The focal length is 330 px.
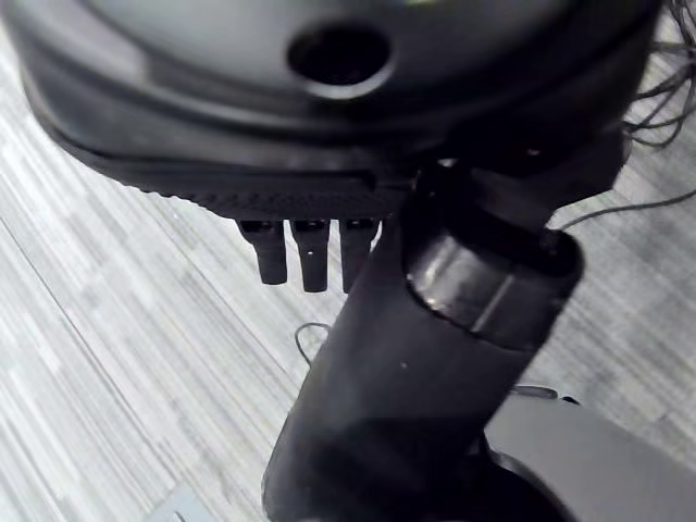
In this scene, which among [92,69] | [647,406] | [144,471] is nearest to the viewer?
[92,69]

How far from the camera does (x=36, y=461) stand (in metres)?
0.78

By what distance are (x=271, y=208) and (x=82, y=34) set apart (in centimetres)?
4.1

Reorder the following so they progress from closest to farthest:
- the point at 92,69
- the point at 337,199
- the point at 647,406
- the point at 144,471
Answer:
the point at 92,69 < the point at 337,199 < the point at 647,406 < the point at 144,471

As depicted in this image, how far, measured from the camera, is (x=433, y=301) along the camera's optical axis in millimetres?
57

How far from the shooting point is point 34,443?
2.546ft

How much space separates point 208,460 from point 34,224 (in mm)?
708

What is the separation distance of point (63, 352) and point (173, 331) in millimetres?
300

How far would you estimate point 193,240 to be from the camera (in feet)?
2.34

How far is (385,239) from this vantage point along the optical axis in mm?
66

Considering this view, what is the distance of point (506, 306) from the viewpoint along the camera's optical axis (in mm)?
55

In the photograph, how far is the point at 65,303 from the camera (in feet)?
2.52

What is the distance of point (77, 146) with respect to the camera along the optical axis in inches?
2.16

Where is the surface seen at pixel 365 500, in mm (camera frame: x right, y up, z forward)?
(0, -56, 81)

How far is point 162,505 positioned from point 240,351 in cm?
38.6

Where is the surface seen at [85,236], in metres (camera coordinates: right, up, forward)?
(-0.650, 0.089, 0.763)

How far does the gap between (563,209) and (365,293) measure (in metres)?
0.63

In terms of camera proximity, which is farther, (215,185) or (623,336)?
(623,336)

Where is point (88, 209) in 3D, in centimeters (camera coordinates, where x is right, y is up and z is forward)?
(-64.4, 15.3, 76.5)

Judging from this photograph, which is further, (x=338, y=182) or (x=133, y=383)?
(x=133, y=383)

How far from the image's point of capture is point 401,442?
72 mm

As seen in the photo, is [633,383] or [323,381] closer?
[323,381]

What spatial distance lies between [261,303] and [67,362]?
1.658 feet
